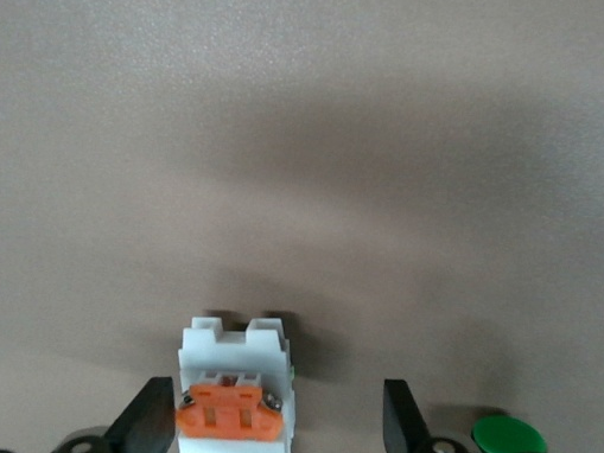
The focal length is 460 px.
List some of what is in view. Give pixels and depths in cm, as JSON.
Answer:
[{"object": "green cap", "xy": [508, 435], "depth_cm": 16.3}]

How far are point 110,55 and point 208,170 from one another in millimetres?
48

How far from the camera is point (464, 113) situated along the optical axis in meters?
0.148

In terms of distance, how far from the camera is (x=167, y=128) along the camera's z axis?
15.6 centimetres

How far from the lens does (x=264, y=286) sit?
169 millimetres

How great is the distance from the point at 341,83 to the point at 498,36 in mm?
50

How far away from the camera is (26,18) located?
0.150 metres

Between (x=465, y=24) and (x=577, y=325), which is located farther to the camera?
(x=577, y=325)

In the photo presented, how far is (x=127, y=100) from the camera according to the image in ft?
0.507

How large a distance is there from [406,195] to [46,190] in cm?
12.7

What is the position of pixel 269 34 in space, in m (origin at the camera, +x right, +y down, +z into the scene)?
(-0.010, -0.060, 0.146)

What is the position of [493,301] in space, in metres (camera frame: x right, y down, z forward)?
(0.069, 0.027, 0.164)

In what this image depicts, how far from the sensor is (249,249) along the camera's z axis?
165 millimetres

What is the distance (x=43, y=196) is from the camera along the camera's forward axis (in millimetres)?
165

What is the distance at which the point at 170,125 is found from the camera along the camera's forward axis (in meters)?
0.156

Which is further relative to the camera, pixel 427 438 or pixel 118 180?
pixel 118 180

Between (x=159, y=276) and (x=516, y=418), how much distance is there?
14.8 centimetres

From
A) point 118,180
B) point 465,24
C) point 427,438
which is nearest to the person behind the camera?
point 427,438
